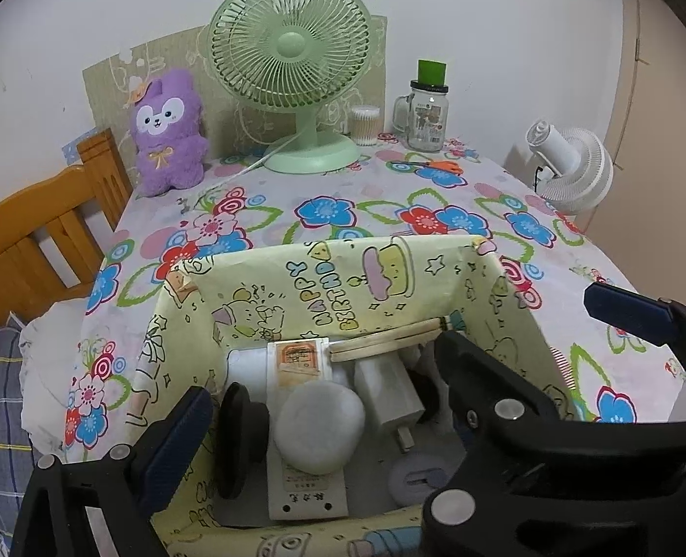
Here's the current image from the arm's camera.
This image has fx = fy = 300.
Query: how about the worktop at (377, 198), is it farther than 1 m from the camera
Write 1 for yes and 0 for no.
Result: 0
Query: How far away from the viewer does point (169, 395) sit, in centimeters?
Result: Close to 12.0 cm.
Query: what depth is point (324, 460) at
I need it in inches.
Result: The camera is 5.2 in from point (324, 460).
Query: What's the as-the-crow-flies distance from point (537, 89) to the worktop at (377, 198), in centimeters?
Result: About 75.9 cm.
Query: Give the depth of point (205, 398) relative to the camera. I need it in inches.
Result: Somewhere near 3.9 in.
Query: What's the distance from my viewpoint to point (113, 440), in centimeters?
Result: It's roughly 16.1 cm from the lens.
